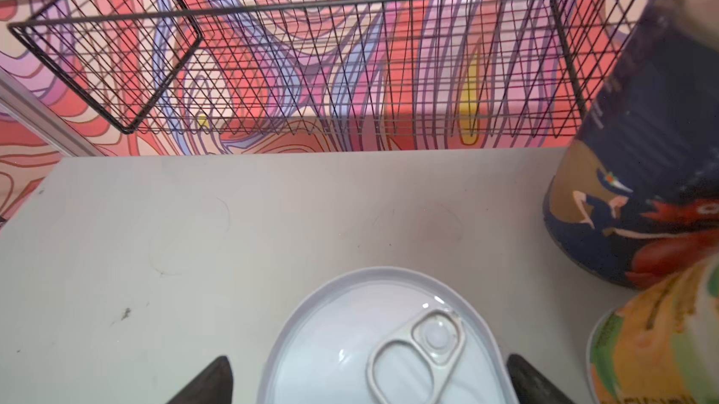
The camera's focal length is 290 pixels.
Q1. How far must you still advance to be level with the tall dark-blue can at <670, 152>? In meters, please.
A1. 0.025 m

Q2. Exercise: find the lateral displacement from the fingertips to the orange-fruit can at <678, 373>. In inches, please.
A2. 3.5 in to the right

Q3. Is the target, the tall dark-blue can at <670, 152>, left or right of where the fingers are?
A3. Right

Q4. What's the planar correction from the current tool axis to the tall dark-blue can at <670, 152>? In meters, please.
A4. 0.098 m to the right, 0.062 m up

